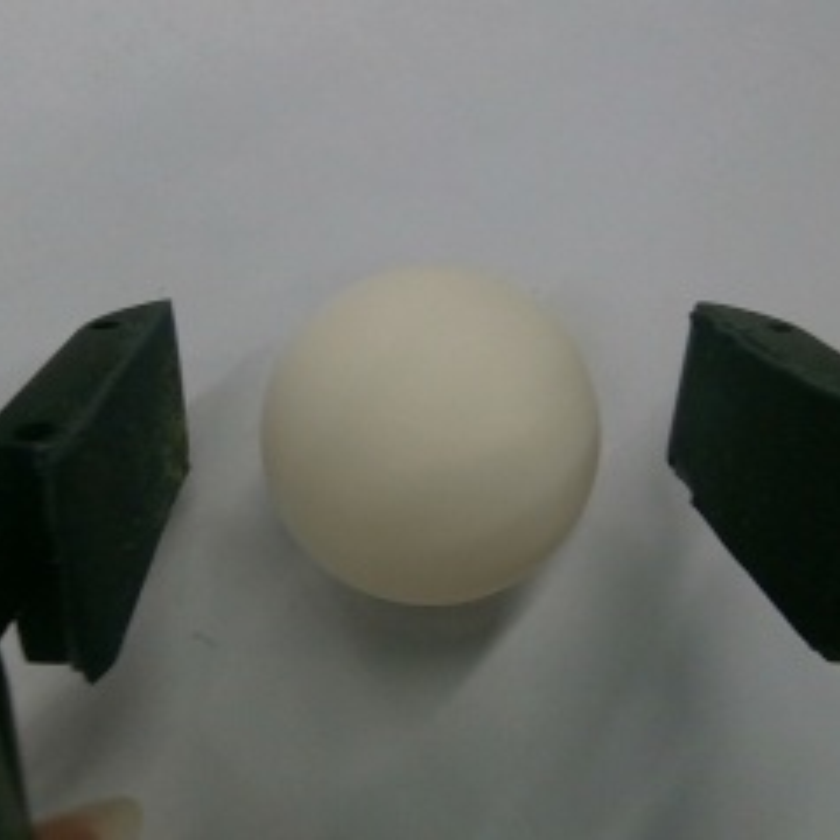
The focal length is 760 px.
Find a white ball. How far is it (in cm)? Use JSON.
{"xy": [432, 432], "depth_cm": 7.6}
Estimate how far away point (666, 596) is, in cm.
10.7
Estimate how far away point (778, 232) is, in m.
0.139
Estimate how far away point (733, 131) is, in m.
0.149
